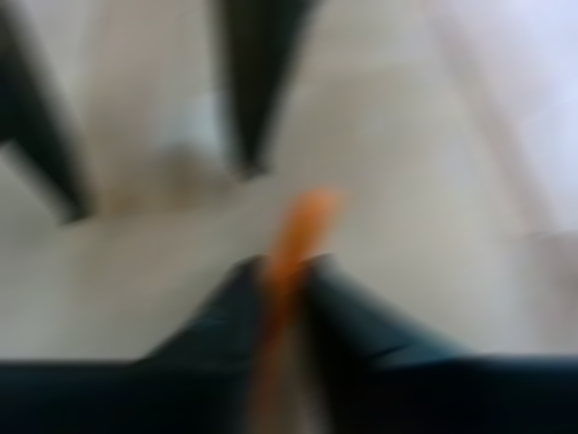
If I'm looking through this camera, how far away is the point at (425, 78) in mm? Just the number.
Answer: 119
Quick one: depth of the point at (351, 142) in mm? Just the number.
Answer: 107
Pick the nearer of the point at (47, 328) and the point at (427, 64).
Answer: point at (47, 328)
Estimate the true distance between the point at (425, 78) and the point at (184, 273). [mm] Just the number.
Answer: 89
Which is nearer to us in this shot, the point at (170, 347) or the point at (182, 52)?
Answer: point at (170, 347)
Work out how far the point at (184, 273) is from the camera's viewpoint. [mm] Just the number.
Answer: 88
